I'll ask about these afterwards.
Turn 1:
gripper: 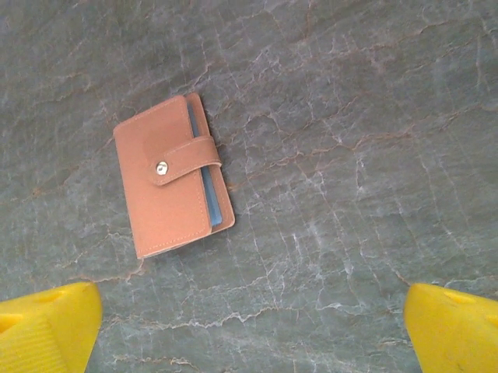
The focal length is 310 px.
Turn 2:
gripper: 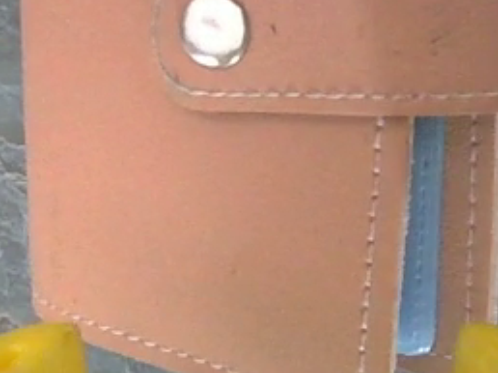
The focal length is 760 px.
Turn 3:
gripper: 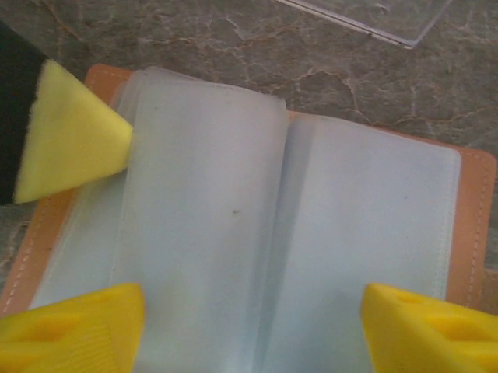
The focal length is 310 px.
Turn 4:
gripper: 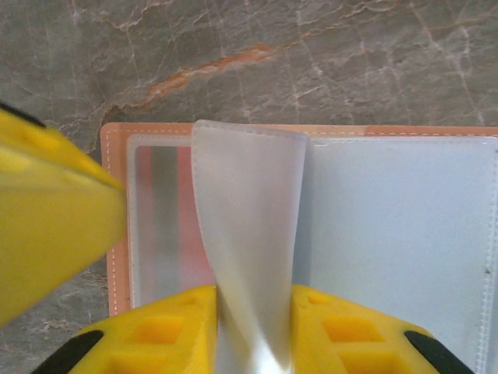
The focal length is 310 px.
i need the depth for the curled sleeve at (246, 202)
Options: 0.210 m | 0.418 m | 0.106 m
0.106 m
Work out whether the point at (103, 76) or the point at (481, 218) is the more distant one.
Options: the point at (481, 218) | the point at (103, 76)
the point at (103, 76)
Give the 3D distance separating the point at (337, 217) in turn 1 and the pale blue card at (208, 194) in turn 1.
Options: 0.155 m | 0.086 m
0.086 m
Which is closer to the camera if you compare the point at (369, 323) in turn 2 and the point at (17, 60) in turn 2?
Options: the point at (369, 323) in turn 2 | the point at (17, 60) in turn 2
the point at (369, 323) in turn 2
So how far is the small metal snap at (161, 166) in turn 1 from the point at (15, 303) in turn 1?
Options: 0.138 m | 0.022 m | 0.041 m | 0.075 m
0.138 m
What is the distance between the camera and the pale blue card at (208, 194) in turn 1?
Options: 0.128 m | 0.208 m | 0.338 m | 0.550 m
0.208 m
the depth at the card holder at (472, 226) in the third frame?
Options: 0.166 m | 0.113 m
0.113 m
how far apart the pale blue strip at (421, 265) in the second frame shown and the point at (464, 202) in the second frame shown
0.010 m
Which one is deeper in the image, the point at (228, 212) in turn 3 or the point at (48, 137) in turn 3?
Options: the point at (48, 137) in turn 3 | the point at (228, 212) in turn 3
the point at (228, 212) in turn 3
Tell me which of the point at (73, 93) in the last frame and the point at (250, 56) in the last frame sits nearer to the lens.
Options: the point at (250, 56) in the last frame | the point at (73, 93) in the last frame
the point at (250, 56) in the last frame
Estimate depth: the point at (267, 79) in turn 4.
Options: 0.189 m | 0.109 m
0.109 m
